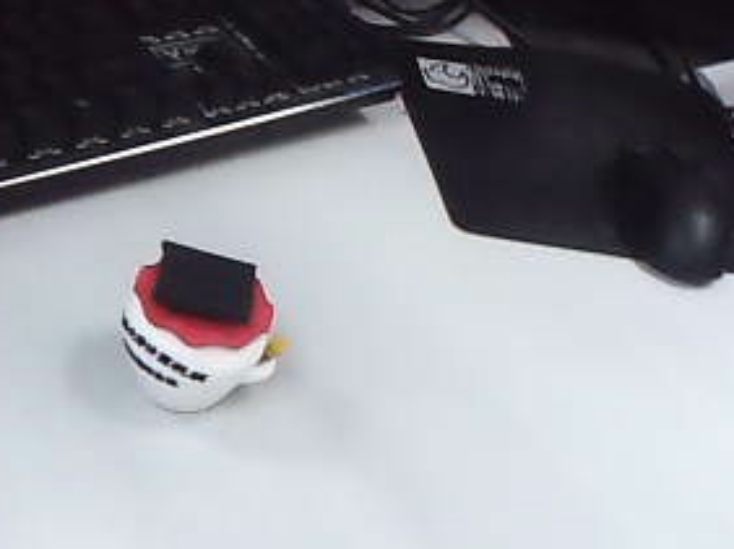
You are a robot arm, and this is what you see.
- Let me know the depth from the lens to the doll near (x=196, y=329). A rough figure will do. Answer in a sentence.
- Along the camera's viewing axis, the doll near (x=196, y=329) is 42 centimeters out.
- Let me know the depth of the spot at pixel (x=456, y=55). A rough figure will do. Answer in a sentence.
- Along the camera's viewing axis, the spot at pixel (x=456, y=55) is 78 centimeters out.
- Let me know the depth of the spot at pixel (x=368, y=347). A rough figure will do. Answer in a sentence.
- Along the camera's viewing axis, the spot at pixel (x=368, y=347) is 52 centimeters out.
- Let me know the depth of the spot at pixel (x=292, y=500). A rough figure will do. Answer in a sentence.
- Along the camera's viewing axis, the spot at pixel (x=292, y=500) is 43 centimeters out.
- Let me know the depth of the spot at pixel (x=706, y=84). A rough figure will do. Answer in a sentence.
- Along the camera's viewing axis, the spot at pixel (x=706, y=84) is 84 centimeters out.
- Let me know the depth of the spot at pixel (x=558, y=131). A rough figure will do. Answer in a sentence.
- Along the camera's viewing axis, the spot at pixel (x=558, y=131) is 74 centimeters out.
